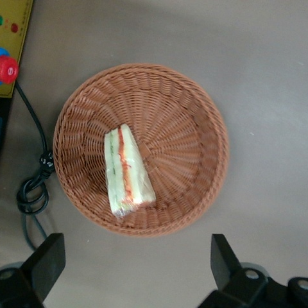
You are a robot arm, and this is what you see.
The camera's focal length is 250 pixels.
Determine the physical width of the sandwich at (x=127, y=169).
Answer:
About 6.4 cm, judging by the image.
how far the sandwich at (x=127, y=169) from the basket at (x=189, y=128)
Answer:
About 13.5 cm.
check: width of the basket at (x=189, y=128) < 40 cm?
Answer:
yes
